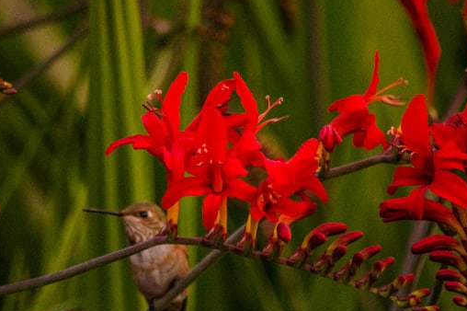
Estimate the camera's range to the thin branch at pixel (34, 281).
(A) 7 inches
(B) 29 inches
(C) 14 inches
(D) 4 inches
B
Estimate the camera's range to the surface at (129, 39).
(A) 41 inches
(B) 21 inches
A
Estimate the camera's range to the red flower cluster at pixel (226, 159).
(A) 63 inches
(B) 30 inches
B
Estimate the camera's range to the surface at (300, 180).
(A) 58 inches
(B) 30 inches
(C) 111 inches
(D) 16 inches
B
